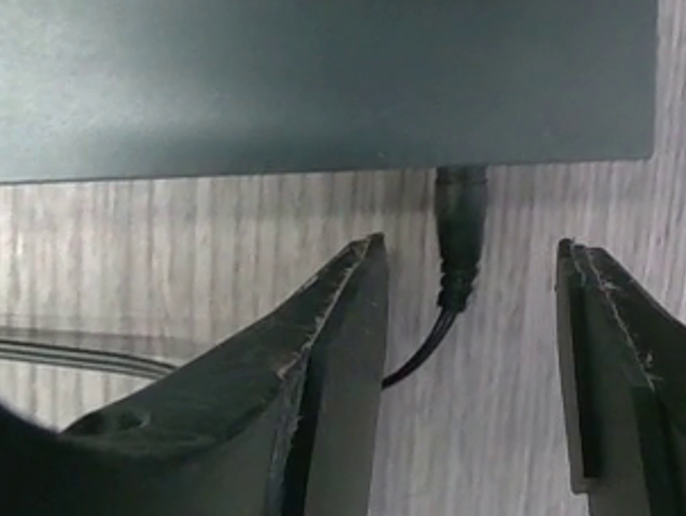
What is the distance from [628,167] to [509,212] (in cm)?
2.4

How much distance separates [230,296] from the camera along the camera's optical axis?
6.22 inches

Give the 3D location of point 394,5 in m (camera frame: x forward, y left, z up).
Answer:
(0.124, -0.007, 0.036)

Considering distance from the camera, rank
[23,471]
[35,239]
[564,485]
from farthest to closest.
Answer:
1. [564,485]
2. [35,239]
3. [23,471]

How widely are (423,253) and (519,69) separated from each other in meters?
0.04

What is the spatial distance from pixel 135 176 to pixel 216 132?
1.2 cm

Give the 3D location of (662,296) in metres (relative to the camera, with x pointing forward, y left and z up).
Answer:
(0.168, -0.062, -0.008)

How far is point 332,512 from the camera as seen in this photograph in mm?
105

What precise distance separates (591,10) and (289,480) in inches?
3.23

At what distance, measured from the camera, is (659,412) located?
0.08 metres

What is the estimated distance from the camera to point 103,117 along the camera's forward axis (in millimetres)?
124

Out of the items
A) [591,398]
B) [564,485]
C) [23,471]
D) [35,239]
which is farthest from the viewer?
[564,485]

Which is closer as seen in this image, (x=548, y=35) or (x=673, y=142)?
(x=548, y=35)

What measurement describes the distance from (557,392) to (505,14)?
0.08m

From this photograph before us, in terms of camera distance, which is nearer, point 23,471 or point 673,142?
point 23,471

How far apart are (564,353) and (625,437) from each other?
0.06m

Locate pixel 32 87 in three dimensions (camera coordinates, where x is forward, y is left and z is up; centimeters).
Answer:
(12.2, 4.0, 2.2)

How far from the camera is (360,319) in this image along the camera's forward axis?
12.0cm

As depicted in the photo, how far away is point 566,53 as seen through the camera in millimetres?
128

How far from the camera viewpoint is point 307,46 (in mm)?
124

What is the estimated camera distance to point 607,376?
103 millimetres

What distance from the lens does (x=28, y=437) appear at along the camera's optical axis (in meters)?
0.04

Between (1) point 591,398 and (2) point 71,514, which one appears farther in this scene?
(1) point 591,398
